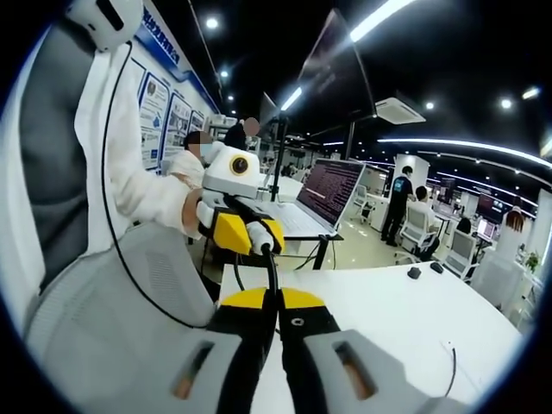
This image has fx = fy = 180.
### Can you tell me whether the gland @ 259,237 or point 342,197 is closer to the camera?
It looks like the gland @ 259,237 is nearer.

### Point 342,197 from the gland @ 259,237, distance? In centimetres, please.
Looks like 46.2 centimetres.

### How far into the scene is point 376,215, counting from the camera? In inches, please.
The depth is 151.6 inches.

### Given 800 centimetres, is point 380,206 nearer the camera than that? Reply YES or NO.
YES

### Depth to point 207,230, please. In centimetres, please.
Approximately 19.6 centimetres.

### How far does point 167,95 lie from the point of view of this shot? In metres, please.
Looks like 1.788 metres.

